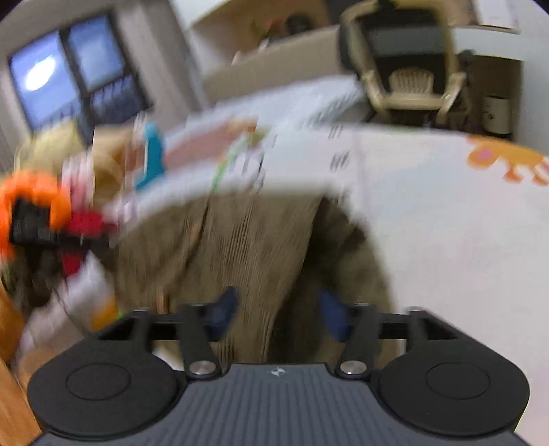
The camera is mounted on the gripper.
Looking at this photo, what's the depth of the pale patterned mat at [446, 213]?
Roughly 230 millimetres
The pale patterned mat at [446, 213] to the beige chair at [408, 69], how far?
Roughly 963 millimetres
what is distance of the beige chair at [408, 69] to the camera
Roughly 809 millimetres
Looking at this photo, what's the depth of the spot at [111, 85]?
Roughly 1972 millimetres
